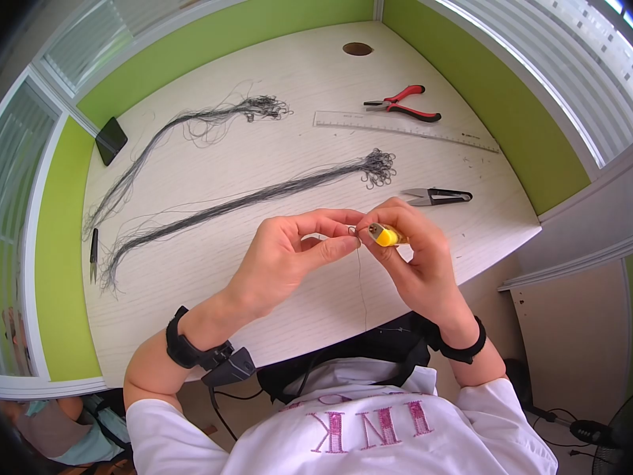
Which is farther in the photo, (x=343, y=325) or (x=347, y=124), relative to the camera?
(x=347, y=124)

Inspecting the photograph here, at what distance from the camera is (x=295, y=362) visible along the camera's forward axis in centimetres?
42.0

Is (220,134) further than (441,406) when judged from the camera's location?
Yes

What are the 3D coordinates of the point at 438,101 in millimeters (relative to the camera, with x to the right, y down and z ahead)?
(207, -233, 330)

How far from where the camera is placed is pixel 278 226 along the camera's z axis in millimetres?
196

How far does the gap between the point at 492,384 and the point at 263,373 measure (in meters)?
0.46

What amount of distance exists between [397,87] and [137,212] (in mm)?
487

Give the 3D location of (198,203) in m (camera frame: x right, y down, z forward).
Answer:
(-0.167, -0.047, 0.315)

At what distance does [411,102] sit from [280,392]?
56.9cm

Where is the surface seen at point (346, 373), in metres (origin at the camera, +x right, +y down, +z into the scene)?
(0.048, 0.228, 0.362)

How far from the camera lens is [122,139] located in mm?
367

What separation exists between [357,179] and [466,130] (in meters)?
0.21

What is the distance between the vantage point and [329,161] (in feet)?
1.02

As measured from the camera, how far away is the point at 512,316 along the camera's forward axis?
2.643ft

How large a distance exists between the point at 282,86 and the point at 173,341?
0.40 metres

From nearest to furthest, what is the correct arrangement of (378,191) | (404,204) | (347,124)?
(404,204), (378,191), (347,124)

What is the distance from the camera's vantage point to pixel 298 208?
0.984 ft

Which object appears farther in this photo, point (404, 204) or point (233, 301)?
point (404, 204)

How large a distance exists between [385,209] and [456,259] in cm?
15.0

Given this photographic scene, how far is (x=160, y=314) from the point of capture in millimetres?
275

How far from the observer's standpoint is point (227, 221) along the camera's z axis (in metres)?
0.30

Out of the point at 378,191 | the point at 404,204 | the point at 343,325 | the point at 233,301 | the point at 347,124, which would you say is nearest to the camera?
the point at 233,301

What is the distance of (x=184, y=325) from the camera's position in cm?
19.3
